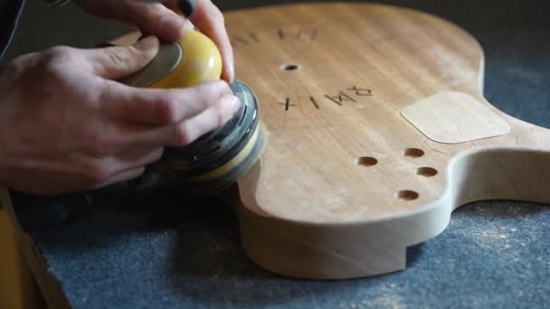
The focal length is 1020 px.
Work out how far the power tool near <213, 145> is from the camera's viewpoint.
about 856 mm
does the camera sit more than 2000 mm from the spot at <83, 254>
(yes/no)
no
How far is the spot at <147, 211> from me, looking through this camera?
about 916 mm
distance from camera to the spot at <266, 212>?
about 826 mm
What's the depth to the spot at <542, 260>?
about 850 mm
